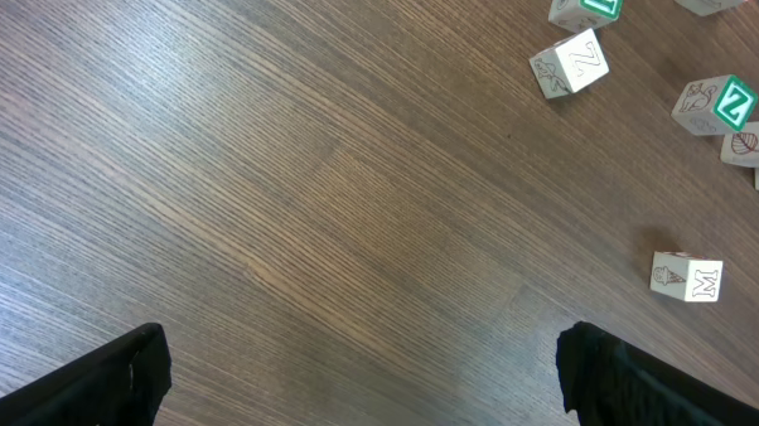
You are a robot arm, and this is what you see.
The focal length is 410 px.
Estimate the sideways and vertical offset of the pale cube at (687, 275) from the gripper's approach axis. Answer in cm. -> right by 22.3 / down by 10.0
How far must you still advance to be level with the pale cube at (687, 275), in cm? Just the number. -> 16.2
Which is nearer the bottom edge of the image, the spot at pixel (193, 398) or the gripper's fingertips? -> the spot at pixel (193, 398)
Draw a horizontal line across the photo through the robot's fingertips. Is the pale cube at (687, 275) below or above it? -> above
